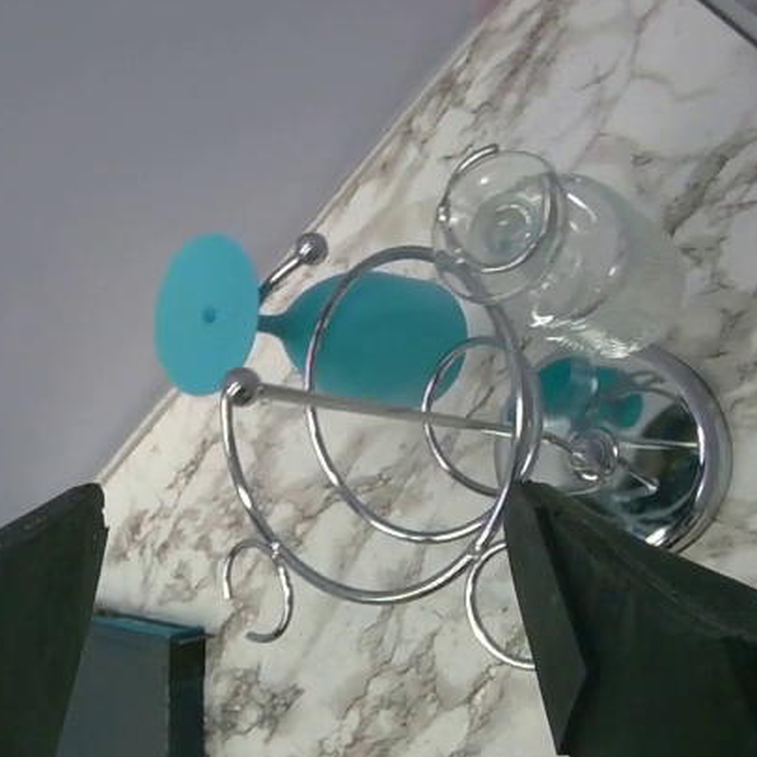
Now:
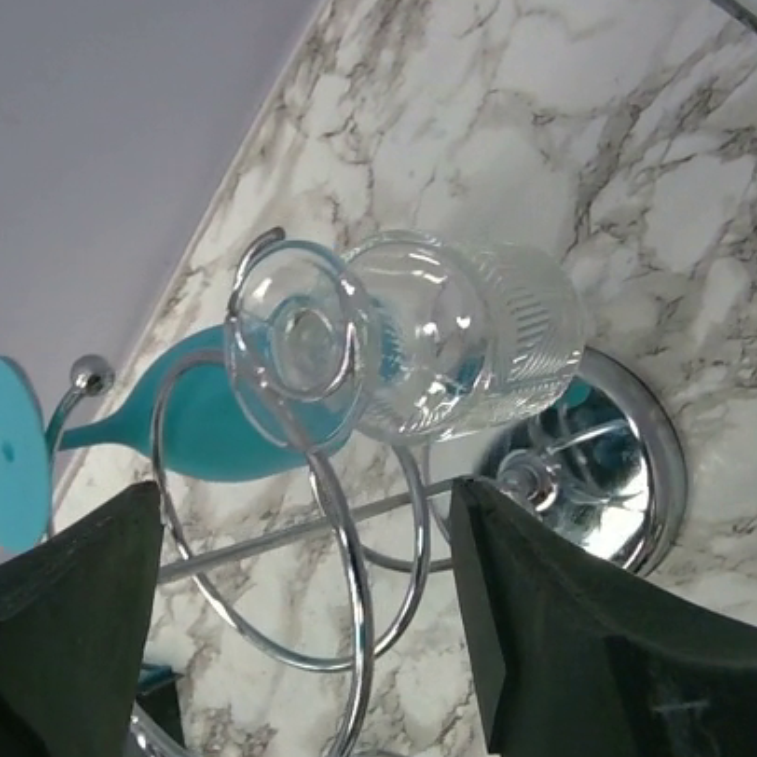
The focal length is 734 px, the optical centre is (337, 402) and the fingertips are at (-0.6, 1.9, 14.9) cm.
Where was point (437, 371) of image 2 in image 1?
[592, 277]
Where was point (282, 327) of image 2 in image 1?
[483, 219]
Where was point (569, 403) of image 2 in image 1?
[636, 400]
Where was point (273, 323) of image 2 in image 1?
[476, 215]
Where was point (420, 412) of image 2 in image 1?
[568, 305]
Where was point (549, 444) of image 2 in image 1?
[615, 430]
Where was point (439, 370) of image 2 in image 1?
[593, 276]
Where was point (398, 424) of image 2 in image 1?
[553, 313]
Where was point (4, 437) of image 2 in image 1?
[208, 302]
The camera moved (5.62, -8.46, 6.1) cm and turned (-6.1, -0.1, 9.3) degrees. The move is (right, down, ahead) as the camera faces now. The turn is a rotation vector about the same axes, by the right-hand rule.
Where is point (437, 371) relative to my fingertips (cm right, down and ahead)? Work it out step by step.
In image 1: (592, 277)
Lens distortion: small
With the camera's turn undone = (592, 277) rotated by (6.1, 0.1, -9.3) degrees = (570, 154)
Disparity in y = 154 - 371 = -217 px
Pixels from centre = 154 - 402 = -248 px
Depth = (focal length * move down - pixels from centre * move ahead) / disparity = (734 * (-8.46) - (-248) * 6.1) / (-217) = (-6209.64 - (-1512.8)) / (-217) = -4696.84 / (-217) = 21.6 cm
Right of the camera = (x - centre x) * depth / focal length = (437 - 337) * 21.6 / 734 = 2.9 cm
Down from the camera = (y - centre y) * depth / focal length = (371 - 402) * 21.6 / 734 = -0.9 cm
Offset = (right, down, depth) - fingertips = (2.9, -0.9, 21.6) - (-0.6, 1.9, 14.9) = (3.5, -2.8, 6.7) cm
Between the fingers? no
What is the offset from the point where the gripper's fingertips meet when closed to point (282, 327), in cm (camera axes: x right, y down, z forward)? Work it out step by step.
In image 1: (483, 219)
Lens distortion: small
With the camera's turn undone = (483, 219) rotated by (6.1, 0.1, -9.3) degrees = (450, 111)
Disparity in y = 111 - 327 = -216 px
Pixels from centre = 111 - 402 = -291 px
Depth = (focal length * move down - pixels from centre * move ahead) / disparity = (734 * (-8.46) - (-291) * 6.1) / (-216) = (-6209.64 - (-1775.1)) / (-216) = -4434.54 / (-216) = 20.5 cm
Right of the camera = (x - centre x) * depth / focal length = (282 - 337) * 20.5 / 734 = -1.5 cm
Down from the camera = (y - centre y) * depth / focal length = (327 - 402) * 20.5 / 734 = -2.1 cm
Offset = (right, down, depth) - fingertips = (-1.5, -2.1, 20.5) - (-0.6, 1.9, 14.9) = (-0.9, -4.0, 5.6) cm
Between the fingers? no
